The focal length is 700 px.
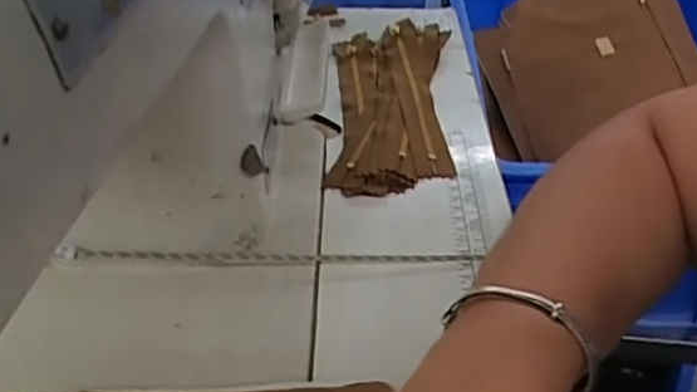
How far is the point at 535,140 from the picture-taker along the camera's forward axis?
0.776m

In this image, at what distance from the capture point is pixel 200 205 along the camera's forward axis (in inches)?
13.77

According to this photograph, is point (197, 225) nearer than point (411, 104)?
Yes

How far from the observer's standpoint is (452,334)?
0.258 meters

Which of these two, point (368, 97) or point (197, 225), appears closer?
point (197, 225)

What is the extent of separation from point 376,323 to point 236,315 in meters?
0.069

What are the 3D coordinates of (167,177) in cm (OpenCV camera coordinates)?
(-8.5, -0.8, 33.6)

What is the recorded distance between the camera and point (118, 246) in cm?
35.7

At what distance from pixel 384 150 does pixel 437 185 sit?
4.1cm

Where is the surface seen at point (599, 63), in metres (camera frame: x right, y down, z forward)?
(0.270, -0.143, 0.739)

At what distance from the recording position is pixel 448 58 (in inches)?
21.87

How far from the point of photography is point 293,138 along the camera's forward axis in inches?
18.21

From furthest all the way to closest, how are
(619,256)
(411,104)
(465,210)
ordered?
(411,104) → (465,210) → (619,256)

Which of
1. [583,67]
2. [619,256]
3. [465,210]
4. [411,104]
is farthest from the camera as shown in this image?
[583,67]

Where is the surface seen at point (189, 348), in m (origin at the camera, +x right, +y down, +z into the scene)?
(-0.074, 0.071, 0.328)

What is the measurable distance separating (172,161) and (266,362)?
0.103 m

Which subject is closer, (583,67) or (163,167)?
(163,167)

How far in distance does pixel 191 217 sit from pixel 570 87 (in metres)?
0.516

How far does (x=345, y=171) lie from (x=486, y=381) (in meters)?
0.220

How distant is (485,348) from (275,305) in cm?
13.6

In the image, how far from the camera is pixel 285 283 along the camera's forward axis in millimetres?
360

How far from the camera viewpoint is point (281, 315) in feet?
1.127

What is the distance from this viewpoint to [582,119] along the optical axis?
777 millimetres
